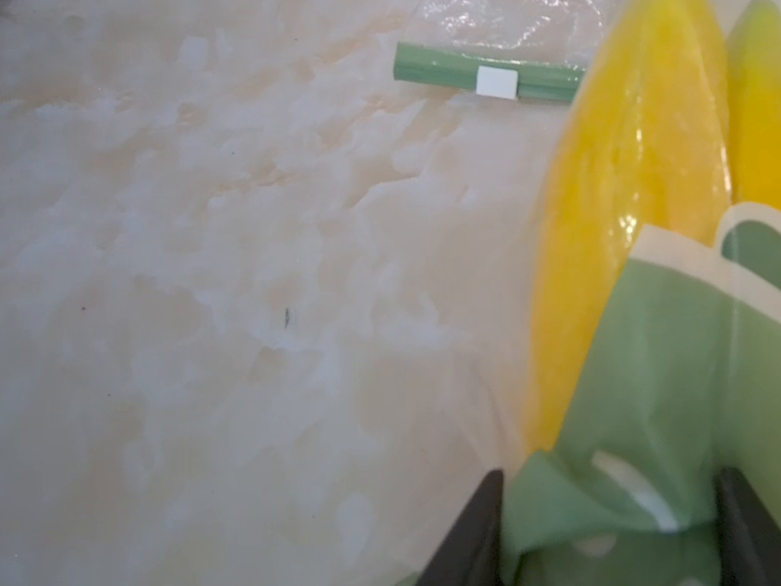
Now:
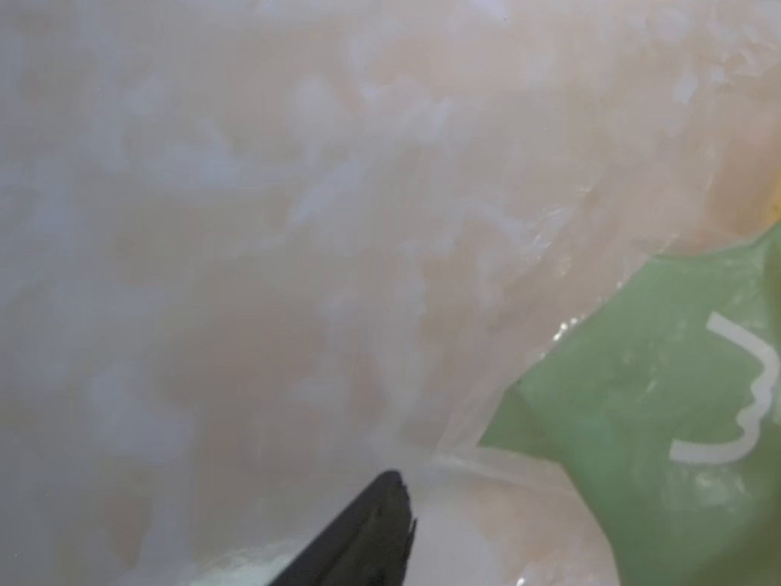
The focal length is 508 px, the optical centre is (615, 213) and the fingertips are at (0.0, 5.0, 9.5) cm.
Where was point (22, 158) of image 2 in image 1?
[314, 327]
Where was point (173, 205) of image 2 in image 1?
[398, 362]
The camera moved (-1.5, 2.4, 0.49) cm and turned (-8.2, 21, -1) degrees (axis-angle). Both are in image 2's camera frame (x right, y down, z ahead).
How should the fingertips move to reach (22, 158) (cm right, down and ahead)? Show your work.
Same point in image 1: (314, 327)
Lens distortion: small, but non-square pixels can throw off triangulation
Depth by eye: about 12.0 cm
Right of the camera = (x - centre x) * depth / focal length = (22 - 615) * 12.0 / 508 = -14.0 cm
Down from the camera = (y - centre y) * depth / focal length = (158 - 213) * 12.0 / 508 = -1.3 cm
Offset = (right, down, depth) - fingertips = (-14.0, -1.3, 12.0) - (0.0, 5.0, 9.5) = (-14.0, -6.3, 2.5) cm
Is that point where the fingertips would close? no
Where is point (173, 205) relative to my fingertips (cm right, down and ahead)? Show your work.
Same point in image 1: (398, 362)
Lens distortion: small, but non-square pixels can throw off triangulation
Depth by eye: about 12.7 cm
Right of the camera = (x - centre x) * depth / focal length = (173 - 615) * 12.7 / 508 = -11.0 cm
Down from the camera = (y - centre y) * depth / focal length = (205 - 213) * 12.7 / 508 = -0.2 cm
Offset = (right, down, depth) - fingertips = (-11.0, -0.2, 12.7) - (0.0, 5.0, 9.5) = (-11.0, -5.2, 3.2) cm
Is that point where the fingertips would close? no
